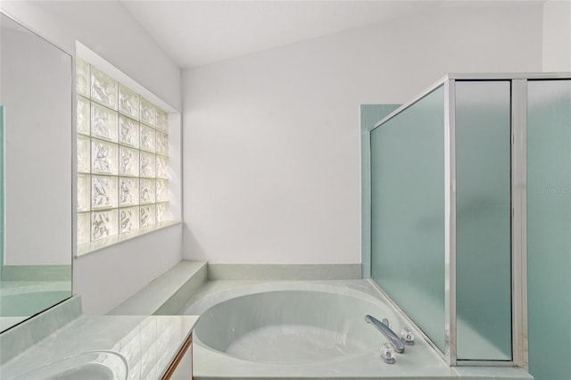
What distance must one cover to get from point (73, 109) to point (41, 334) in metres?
0.85

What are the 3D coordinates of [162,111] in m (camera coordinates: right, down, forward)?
(-0.99, -0.64, 2.31)

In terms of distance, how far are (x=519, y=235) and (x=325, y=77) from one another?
5.67 ft

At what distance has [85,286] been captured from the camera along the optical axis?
1.23 m

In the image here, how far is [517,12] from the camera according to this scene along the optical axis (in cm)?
225

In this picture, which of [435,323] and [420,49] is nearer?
[435,323]

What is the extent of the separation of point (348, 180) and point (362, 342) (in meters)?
1.17

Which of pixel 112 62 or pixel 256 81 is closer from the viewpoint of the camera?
pixel 112 62

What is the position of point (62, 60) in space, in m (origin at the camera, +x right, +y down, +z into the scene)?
(-0.88, -0.51, 1.13)

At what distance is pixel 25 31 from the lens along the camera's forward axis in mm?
955

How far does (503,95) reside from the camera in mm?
1125

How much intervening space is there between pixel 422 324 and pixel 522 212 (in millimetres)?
702

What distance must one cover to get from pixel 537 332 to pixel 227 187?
2.01 meters

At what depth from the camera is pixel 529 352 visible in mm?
1138

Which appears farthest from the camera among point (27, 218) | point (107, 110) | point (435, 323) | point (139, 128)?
point (139, 128)

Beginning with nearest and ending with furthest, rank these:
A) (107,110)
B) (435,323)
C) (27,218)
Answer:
(27,218), (435,323), (107,110)

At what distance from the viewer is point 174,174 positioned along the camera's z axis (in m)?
2.34

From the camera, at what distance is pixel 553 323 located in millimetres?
1138

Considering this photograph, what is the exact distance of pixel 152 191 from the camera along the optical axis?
218 centimetres

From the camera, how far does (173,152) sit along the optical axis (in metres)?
2.36

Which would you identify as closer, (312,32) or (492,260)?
(492,260)

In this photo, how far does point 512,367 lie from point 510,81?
1.12 meters

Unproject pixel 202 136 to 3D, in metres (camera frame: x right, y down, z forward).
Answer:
(-0.68, -0.44, 2.37)
